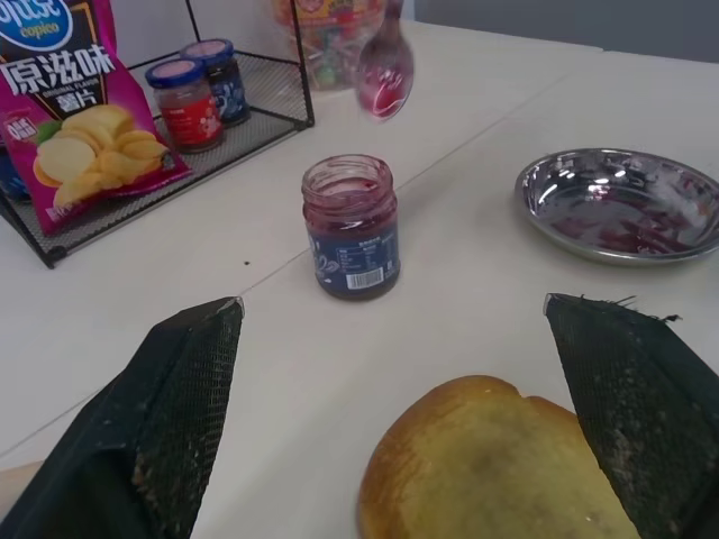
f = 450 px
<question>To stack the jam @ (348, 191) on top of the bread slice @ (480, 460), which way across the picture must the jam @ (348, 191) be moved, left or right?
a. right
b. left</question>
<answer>a.</answer>
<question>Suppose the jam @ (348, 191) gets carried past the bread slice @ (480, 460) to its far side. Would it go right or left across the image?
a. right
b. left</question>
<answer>a.</answer>
